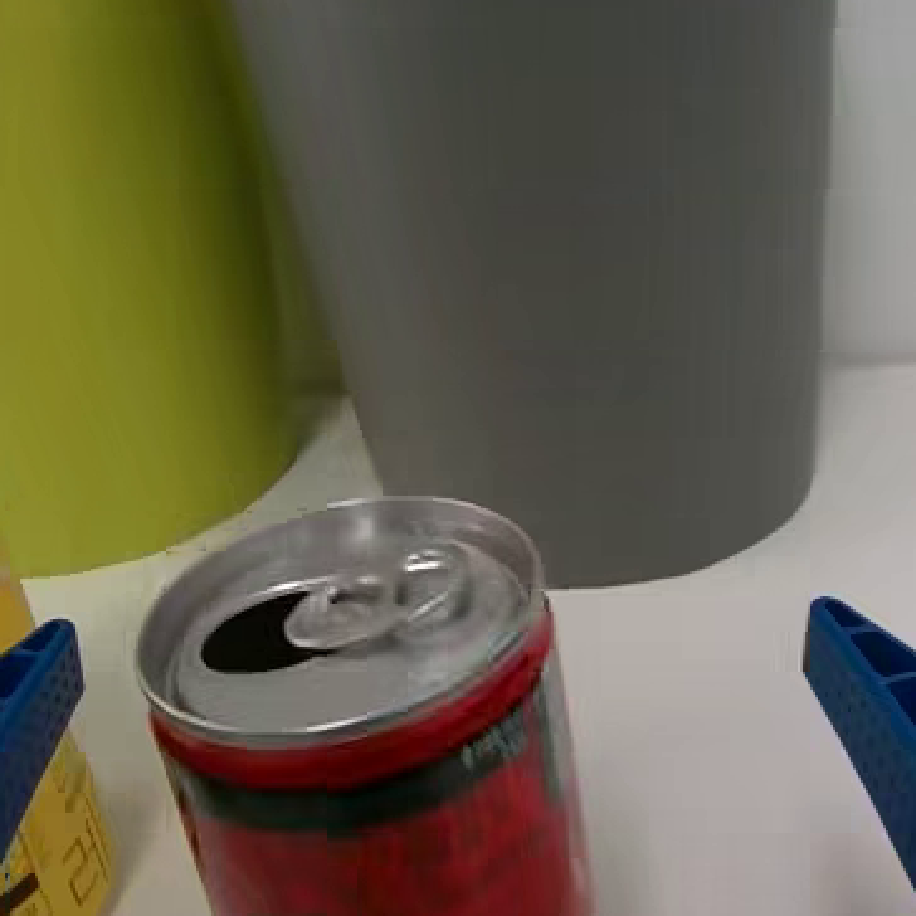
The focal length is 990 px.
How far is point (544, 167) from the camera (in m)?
0.250
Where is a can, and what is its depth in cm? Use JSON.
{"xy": [378, 816], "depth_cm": 10.7}
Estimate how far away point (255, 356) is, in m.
0.397
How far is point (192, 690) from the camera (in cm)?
11.7
